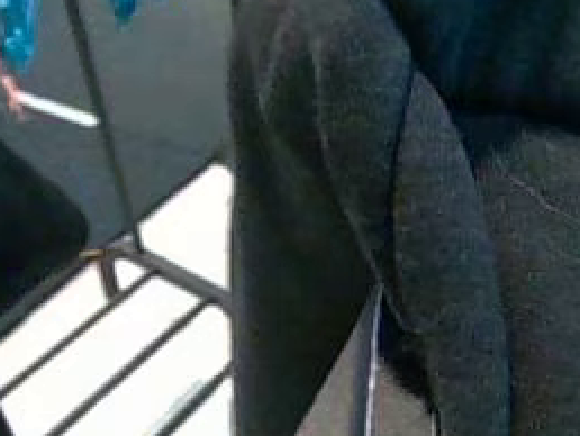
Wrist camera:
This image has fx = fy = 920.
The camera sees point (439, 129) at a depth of 8.3 cm.
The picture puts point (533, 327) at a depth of 7.7 cm.
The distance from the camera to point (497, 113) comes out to 10.4 cm.
